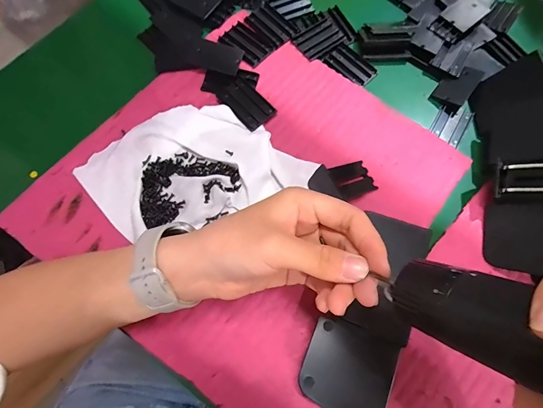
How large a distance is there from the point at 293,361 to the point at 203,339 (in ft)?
0.252

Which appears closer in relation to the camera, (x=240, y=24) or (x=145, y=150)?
(x=145, y=150)

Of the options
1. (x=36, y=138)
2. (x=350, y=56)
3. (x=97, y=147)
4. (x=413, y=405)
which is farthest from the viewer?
(x=36, y=138)

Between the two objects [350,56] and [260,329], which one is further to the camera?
[350,56]

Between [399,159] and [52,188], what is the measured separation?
331 millimetres

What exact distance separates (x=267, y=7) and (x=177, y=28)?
4.11 inches

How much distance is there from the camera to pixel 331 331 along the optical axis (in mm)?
266

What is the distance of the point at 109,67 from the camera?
50.1 centimetres

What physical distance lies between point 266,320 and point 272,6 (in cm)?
34.1

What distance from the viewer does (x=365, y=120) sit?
1.166 ft

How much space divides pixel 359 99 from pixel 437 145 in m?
0.096

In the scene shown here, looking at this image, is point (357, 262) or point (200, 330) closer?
point (357, 262)

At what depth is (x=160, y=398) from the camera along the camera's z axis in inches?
17.62

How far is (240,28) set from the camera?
0.388 m

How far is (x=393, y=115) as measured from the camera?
356mm

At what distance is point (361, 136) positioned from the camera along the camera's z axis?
34.8 cm

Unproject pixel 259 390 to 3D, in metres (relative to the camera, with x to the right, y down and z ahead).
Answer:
(-0.009, 0.148, 0.274)

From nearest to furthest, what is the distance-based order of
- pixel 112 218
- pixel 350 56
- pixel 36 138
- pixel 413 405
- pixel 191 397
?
pixel 413 405 < pixel 112 218 < pixel 350 56 < pixel 191 397 < pixel 36 138

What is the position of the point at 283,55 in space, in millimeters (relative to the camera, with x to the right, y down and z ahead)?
(14, -164, 378)

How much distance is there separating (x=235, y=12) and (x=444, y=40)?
23.9 centimetres

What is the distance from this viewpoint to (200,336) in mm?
289

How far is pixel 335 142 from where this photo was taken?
34.6 cm

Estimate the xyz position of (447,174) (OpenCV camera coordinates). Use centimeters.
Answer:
(17.7, -3.0, 33.2)
